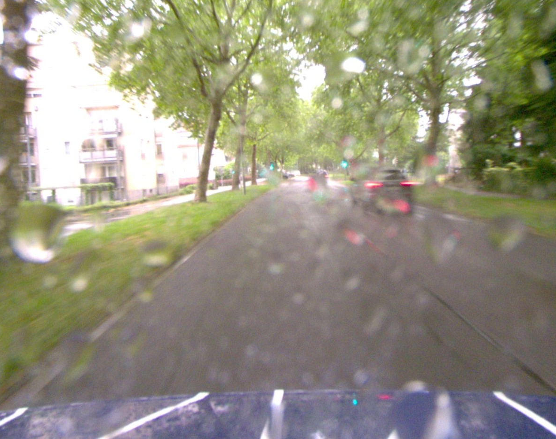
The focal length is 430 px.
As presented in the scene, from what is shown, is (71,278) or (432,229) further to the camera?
(432,229)

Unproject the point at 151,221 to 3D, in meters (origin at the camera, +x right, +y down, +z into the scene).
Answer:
(-4.68, 0.03, 15.97)

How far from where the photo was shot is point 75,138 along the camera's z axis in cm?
4162

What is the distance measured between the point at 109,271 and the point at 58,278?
0.76 m

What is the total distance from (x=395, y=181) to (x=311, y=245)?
18.2 ft

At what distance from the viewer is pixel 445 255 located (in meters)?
7.98

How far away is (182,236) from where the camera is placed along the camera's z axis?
11.3 m

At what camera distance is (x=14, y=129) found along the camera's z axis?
6.52 m

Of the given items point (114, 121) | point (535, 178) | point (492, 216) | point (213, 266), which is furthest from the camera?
point (114, 121)

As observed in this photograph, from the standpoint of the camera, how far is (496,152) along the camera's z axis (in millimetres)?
30157

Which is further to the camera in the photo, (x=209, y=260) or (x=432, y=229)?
(x=432, y=229)

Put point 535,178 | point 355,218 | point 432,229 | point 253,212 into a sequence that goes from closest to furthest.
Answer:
point 432,229
point 355,218
point 253,212
point 535,178

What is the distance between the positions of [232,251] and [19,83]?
5007 mm

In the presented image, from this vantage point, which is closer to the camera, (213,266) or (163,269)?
(163,269)

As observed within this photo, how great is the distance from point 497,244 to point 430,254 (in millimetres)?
1853

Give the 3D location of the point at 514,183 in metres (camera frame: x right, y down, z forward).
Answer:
(15.24, -2.39, 27.33)

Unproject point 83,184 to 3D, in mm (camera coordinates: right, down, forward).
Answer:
(-16910, -3171, 37300)

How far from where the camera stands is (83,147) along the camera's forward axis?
40920mm

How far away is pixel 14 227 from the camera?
22.4 feet

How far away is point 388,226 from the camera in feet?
38.6

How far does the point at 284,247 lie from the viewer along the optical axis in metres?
9.51

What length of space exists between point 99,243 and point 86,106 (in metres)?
35.3

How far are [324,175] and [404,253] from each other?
44607 millimetres
